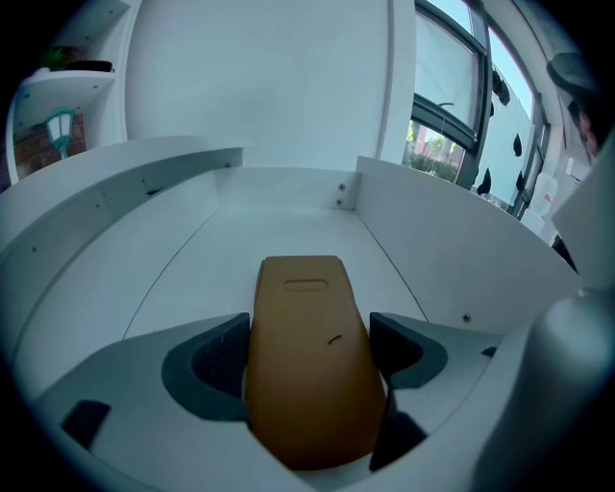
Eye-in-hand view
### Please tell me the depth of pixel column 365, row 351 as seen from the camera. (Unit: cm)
Pixel column 365, row 351 sits about 7 cm away.

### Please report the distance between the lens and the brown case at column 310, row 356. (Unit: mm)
The camera is 67 mm from the brown case at column 310, row 356.

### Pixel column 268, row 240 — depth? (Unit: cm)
19 cm from the camera.

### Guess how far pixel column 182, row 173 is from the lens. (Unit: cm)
Depth: 14 cm.

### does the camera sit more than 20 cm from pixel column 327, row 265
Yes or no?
no

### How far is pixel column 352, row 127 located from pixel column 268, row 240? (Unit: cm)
It comes to 44 cm.

